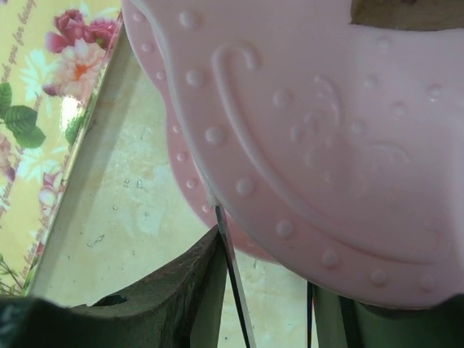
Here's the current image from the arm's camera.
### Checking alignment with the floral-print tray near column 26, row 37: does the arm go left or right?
left

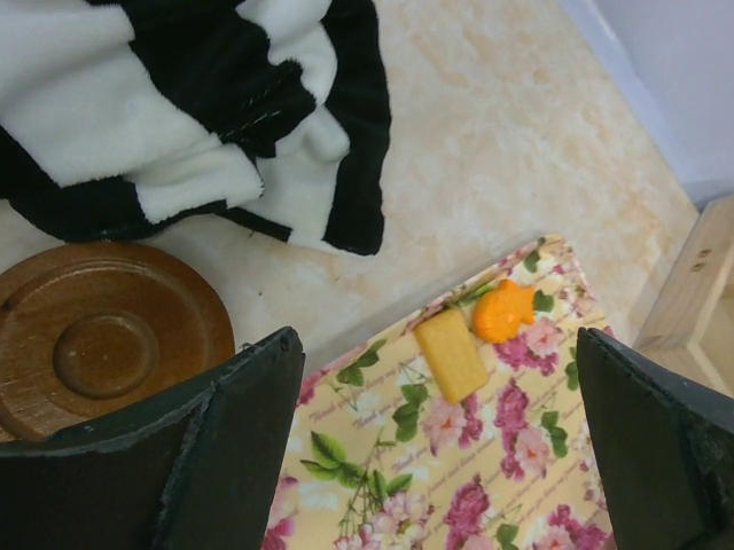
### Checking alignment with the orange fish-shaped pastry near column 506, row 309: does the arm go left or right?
right

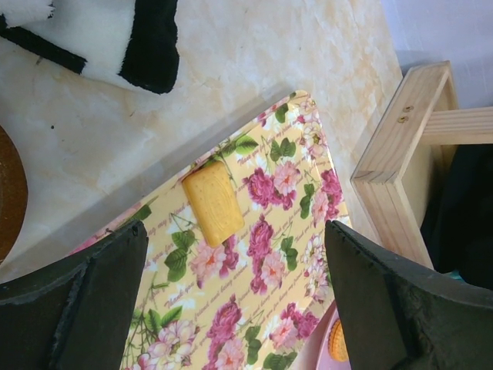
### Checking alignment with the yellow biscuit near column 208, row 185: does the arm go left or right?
left

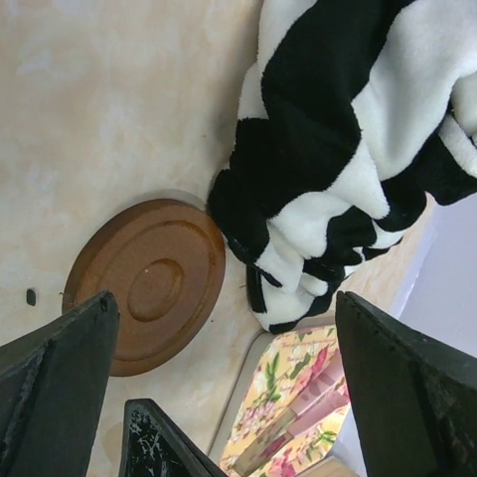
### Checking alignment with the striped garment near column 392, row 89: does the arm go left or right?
right

